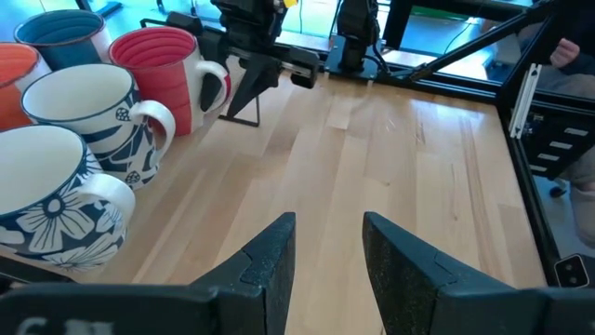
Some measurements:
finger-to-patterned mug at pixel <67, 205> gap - 18.9 centimeters
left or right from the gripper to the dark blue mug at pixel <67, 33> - left
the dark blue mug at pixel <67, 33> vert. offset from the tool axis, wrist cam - 8.7 centimeters up
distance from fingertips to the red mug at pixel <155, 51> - 33.3 centimeters
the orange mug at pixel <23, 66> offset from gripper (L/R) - 26.7 centimeters left
